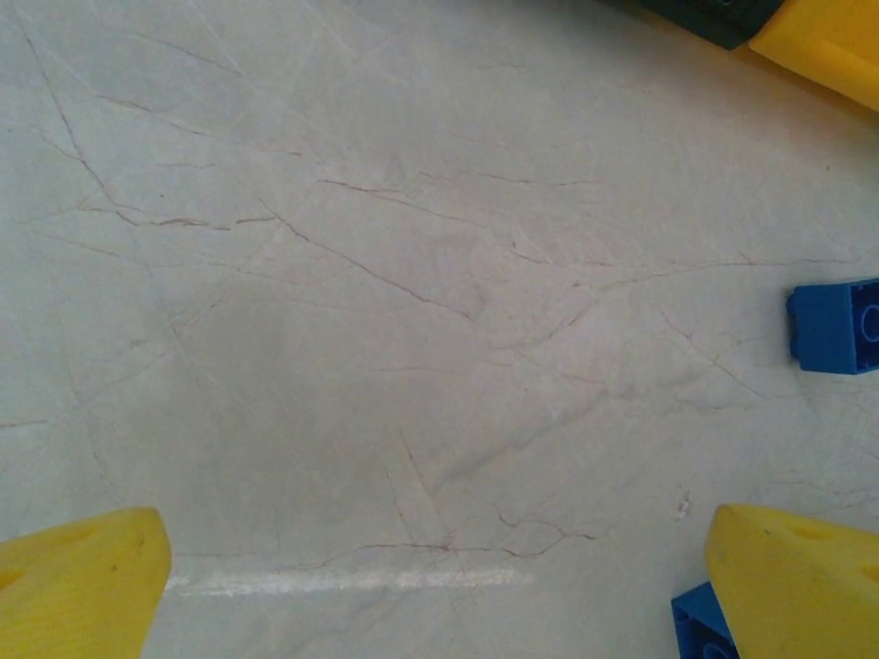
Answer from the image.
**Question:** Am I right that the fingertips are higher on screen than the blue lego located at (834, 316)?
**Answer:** No.

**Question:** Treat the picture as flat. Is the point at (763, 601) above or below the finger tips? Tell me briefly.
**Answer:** The point at (763, 601) appears below the finger tips in the picture.

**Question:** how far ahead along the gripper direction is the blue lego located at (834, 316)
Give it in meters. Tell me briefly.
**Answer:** Looks like 0.100 metres.

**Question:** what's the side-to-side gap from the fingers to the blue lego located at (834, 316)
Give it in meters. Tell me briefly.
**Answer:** Should be 0.139 metres right.

